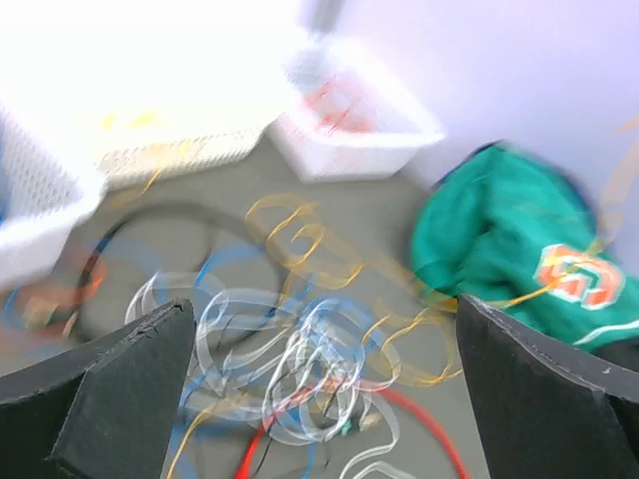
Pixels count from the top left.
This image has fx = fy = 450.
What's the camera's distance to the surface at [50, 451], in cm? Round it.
About 7 cm
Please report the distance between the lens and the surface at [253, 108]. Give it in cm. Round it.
About 71 cm
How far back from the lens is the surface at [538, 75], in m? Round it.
About 0.70 m
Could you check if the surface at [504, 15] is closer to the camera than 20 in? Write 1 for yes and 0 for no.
0
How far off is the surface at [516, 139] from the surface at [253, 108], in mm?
About 436 mm
